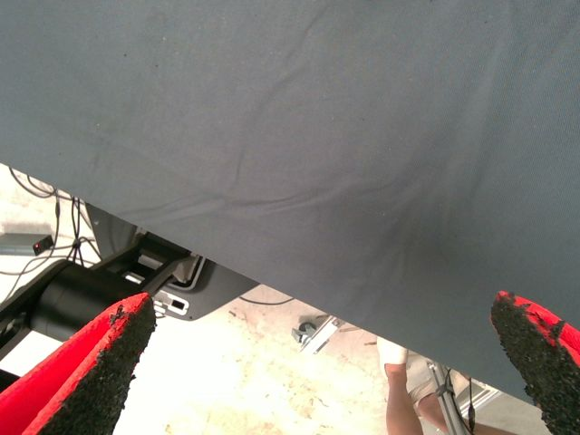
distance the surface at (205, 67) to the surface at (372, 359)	144 centimetres
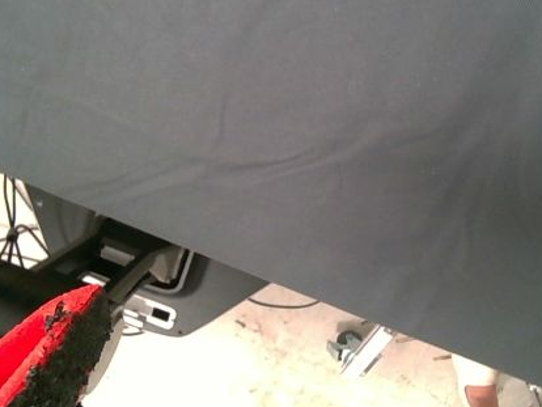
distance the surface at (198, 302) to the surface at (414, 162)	86 centimetres
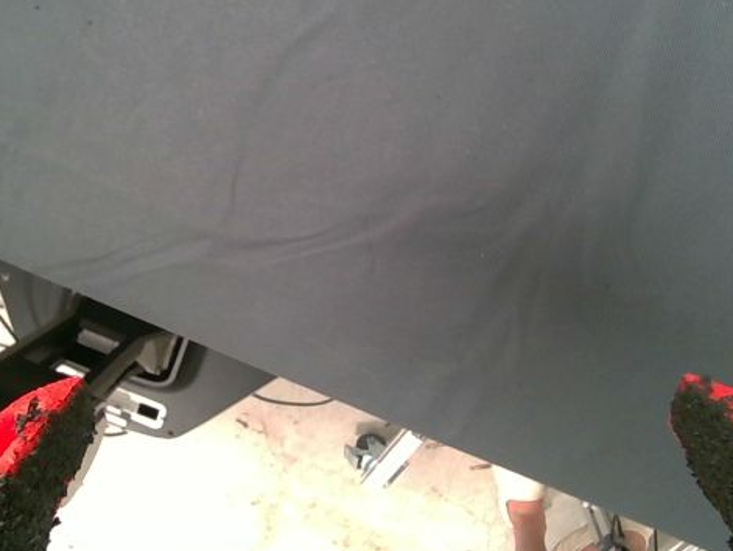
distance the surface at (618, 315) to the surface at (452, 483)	127 centimetres
